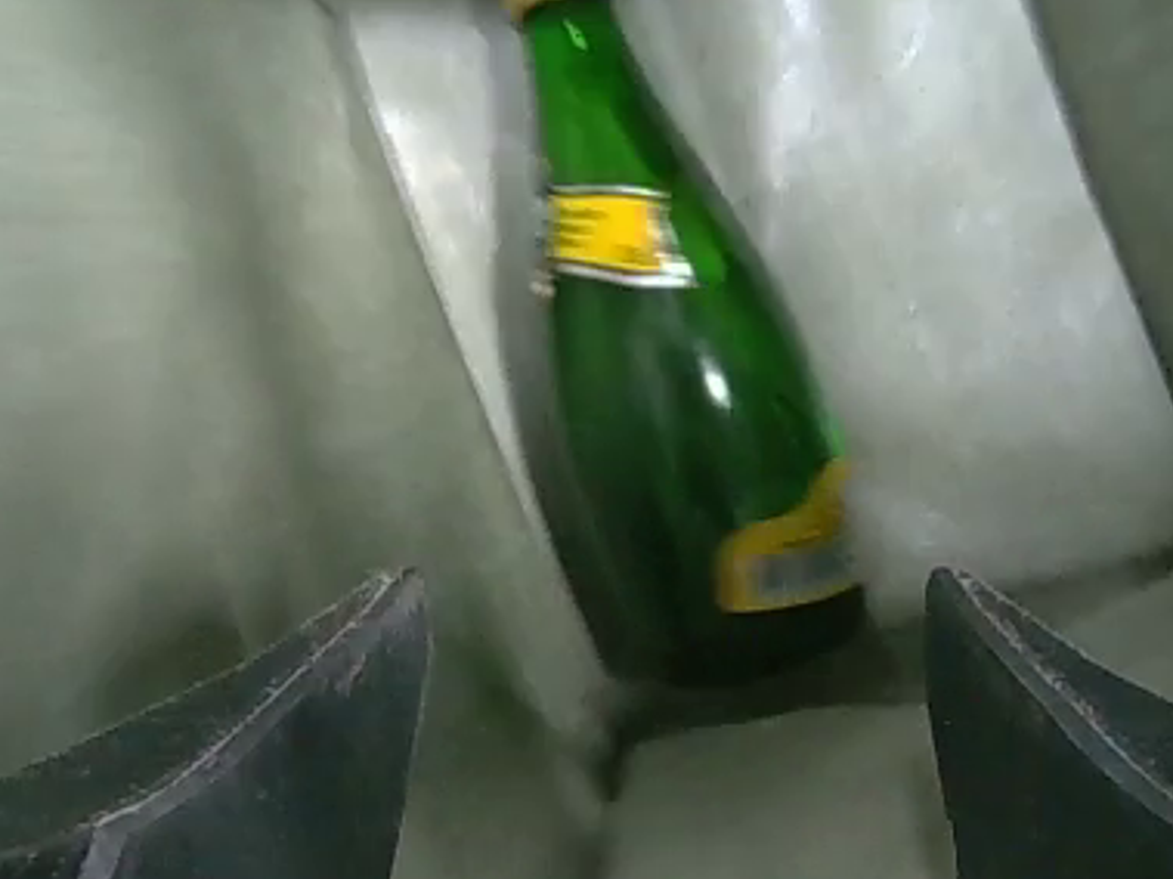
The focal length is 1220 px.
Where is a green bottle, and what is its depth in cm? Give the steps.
Pixel: (673, 397)
Edge pixels: (549, 334), (764, 288)
Apparent size = √((764 - 549)² + (334 - 288)²) = 220 px
Physical size ≈ 5.4 cm
Depth = focal length · physical size / apparent size = 1220 · 5.4 / 220 = 29.9 cm
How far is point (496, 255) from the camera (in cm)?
31.4
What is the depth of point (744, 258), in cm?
29.3
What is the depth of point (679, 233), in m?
0.288
